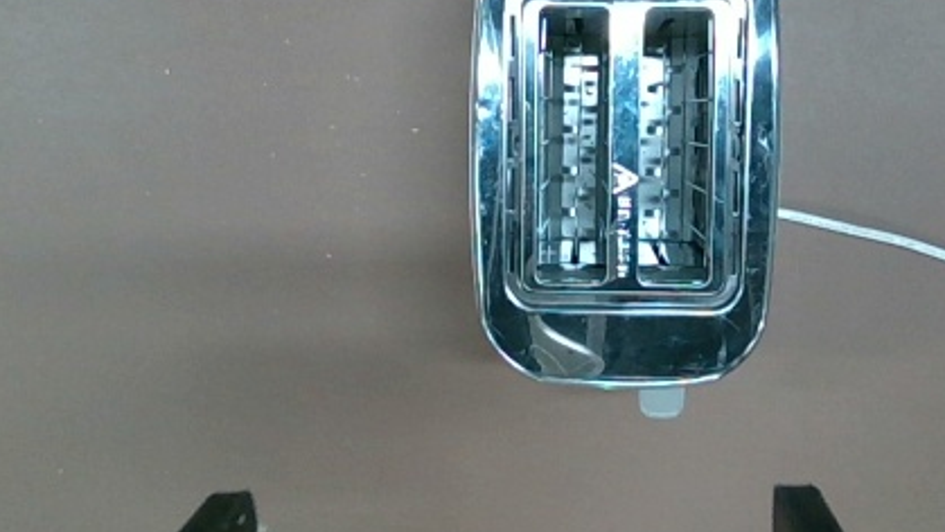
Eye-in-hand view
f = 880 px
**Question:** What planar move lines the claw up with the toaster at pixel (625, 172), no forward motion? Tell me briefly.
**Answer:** 39 millimetres right and 35 millimetres up, roughly.

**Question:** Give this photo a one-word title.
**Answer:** Toaster

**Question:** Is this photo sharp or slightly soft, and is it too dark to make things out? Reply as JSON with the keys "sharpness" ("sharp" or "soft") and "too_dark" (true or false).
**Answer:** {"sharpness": "soft", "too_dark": false}

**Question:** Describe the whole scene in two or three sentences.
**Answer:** A shiny metal toaster with two empty slots sits on a plain brownish-grey surface, seen from above and cut off by the top edge of the photo. A pale cord runs from behind it towards the right edge, and a light grey lever sticks out at its lower end. Two dark gripper fingers show at the bottom of the view.

